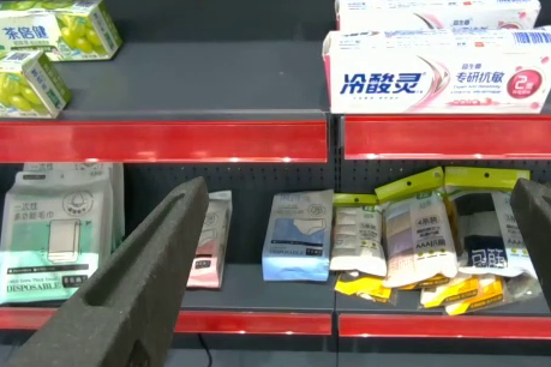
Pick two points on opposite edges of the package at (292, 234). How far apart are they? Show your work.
Physical size ≈ 11.4 cm
Edge pixels: (266, 233), (329, 236)
Apparent size = √((329 − 266)² + (236 − 233)²) = 63 px
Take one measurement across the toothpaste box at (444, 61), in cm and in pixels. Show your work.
Physical size ≈ 6.7 cm
Edge pixels: (444, 30), (446, 113)
Apparent size = √((446 − 444)² + (113 − 30)²) = 83 px
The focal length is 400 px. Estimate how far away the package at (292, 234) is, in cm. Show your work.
Distance = focal length × physical size ÷ apparent size = 400 × 11.4 ÷ 63 = 72.4 cm
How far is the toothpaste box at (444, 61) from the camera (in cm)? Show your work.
Distance = focal length × physical size ÷ apparent size = 400 × 6.7 ÷ 83 = 32.3 cm
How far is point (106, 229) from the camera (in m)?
0.727
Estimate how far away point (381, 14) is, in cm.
36.9
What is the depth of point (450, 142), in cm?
35.7
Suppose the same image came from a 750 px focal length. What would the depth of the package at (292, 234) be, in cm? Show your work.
Distance = focal length × physical size ÷ apparent size = 750 × 11.4 ÷ 63 = 135.7 cm
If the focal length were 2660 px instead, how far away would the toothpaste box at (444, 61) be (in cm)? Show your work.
Distance = focal length × physical size ÷ apparent size = 2660 × 6.7 ÷ 83 = 214.7 cm
